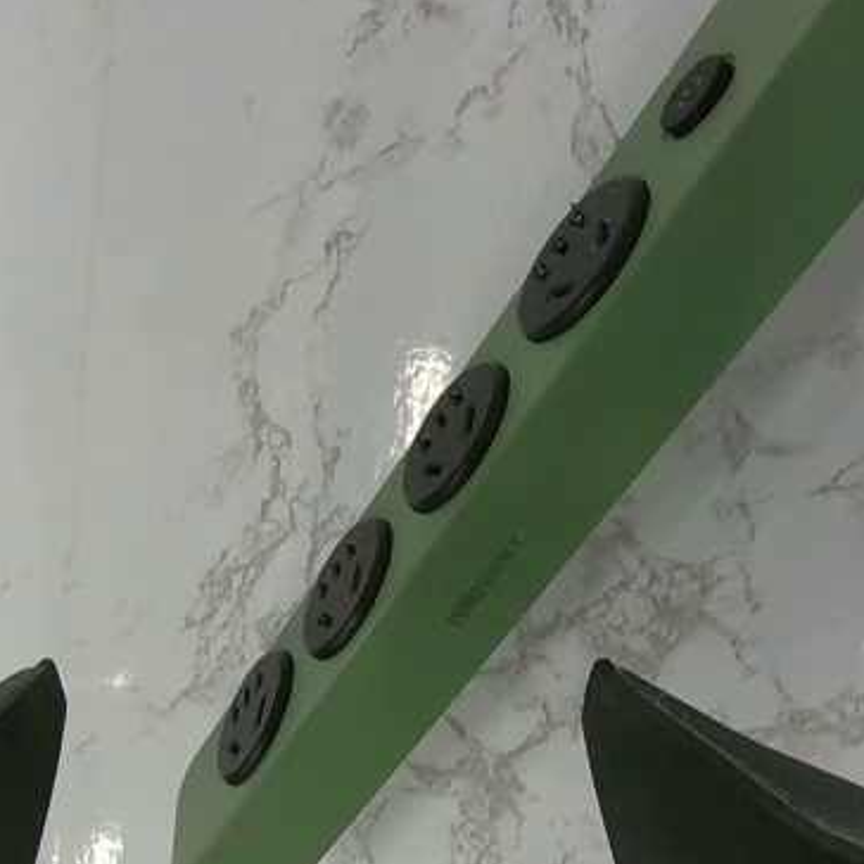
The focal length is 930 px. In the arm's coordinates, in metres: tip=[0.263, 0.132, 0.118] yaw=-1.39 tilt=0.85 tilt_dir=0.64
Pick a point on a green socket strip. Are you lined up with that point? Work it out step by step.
Green socket strip: at (798, 91)
Spot straight below the gripper: (445, 627)
Gap right in the picture: about 0.065 m
Gap up in the picture: about 0.098 m
Picture right, in the arm's axes = (cos(yaw), sin(yaw)) = (cos(-1.39), sin(-1.39)) = (0.180, -0.984)
Picture up, in the arm's axes = (-sin(yaw), cos(yaw)) = (0.984, 0.180)
Move = gap right * picture right + gap up * picture up = 0.065 * (0.180, -0.984) + 0.098 * (0.984, 0.180) = (0.108, -0.046) m
Goal = tip + move = (0.263, 0.132) + (0.108, -0.046) = (0.371, 0.086) m
Length of the move = sqrt(0.108^2 + (-0.046)^2) = 0.117 m
Lined up (within 0.02 m)? 0.117 >= 0.02, so no
